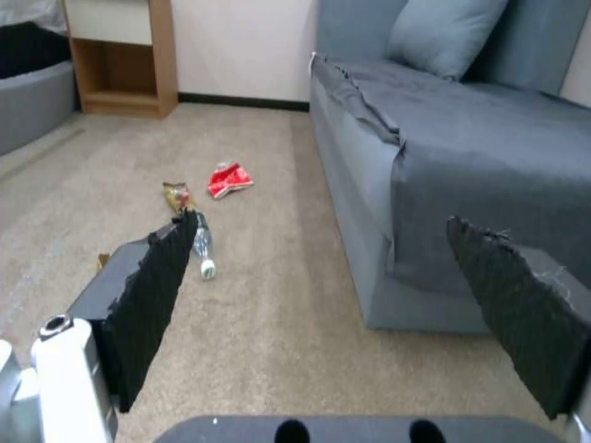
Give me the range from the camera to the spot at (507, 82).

The camera is 1.090 m from the spot at (507, 82).

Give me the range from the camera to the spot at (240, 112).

The camera is 1.807 m from the spot at (240, 112).

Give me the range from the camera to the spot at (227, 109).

The camera is 1.827 m from the spot at (227, 109).

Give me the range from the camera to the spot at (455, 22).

The camera is 1.088 m from the spot at (455, 22).

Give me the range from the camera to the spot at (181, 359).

The camera is 0.550 m from the spot at (181, 359).

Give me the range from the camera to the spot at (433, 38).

The camera is 1.158 m from the spot at (433, 38).

